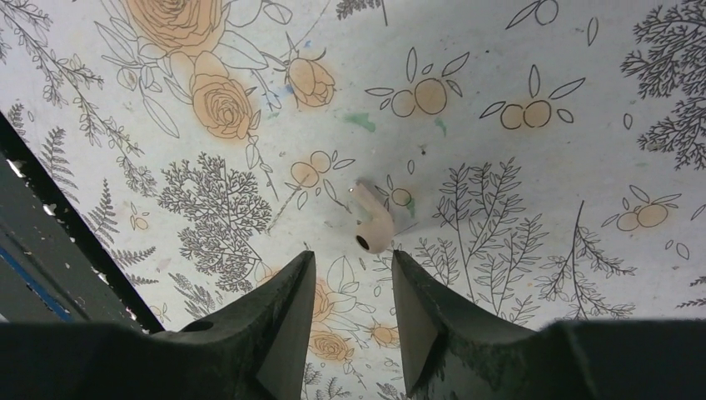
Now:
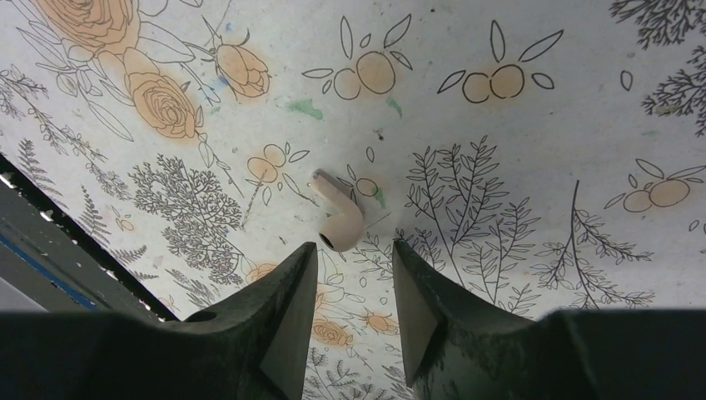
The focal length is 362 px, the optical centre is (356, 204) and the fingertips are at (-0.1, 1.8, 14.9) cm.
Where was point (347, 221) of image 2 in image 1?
[380, 228]
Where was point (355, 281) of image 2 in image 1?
[369, 290]
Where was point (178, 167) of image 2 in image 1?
[218, 167]
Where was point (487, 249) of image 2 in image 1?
[499, 260]
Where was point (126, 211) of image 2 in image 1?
[146, 208]
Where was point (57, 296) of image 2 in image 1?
[29, 301]
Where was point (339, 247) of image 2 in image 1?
[372, 252]
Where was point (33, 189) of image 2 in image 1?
[45, 180]
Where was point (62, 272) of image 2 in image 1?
[43, 274]
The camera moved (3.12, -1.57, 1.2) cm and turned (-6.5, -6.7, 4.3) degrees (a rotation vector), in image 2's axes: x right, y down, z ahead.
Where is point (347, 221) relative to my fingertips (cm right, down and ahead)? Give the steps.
Same point in image 1: (380, 228)
Lens distortion: small
Without the rotation = (380, 228) rotated by (6.5, 6.7, -4.3) degrees = (423, 183)
Disparity in x = 423 - 347 = 76 px
Pixels from centre = 423 - 356 = 67 px
Depth = (focal length * move right - pixels from centre * move ahead) / disparity = (362 * 3.12 - 67 * 1.2) / 76 = (1129.44 - 80.4) / 76 = 1049.04 / 76 = 13.8 cm
Right of the camera = (x - centre x) * depth / focal length = (347 - 356) * 13.8 / 362 = -0.3 cm
Down from the camera = (y - centre y) * depth / focal length = (221 - 204) * 13.8 / 362 = 0.6 cm
From the fingertips = (right, down, depth) - fingertips = (-0.3, 0.6, 13.8) - (-0.1, 1.8, 14.9) = (-0.2, -1.2, -1.1) cm
Between the fingers? maybe
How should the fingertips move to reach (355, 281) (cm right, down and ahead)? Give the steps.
Same point in image 1: (369, 290)
Lens distortion: small
Without the rotation = (369, 290) rotated by (6.5, 6.7, -4.3) degrees = (416, 246)
Disparity in x = 416 - 355 = 61 px
Pixels from centre = 416 - 356 = 60 px
Depth = (focal length * move right - pixels from centre * move ahead) / disparity = (362 * 3.12 - 60 * 1.2) / 61 = (1129.44 - 72) / 61 = 1057.44 / 61 = 17.3 cm
Right of the camera = (x - centre x) * depth / focal length = (355 - 356) * 17.3 / 362 = 0.0 cm
Down from the camera = (y - centre y) * depth / focal length = (281 - 204) * 17.3 / 362 = 3.7 cm
From the fingertips = (right, down, depth) - fingertips = (0.0, 3.7, 17.3) - (-0.1, 1.8, 14.9) = (0.1, 1.9, 2.4) cm
Between the fingers? no
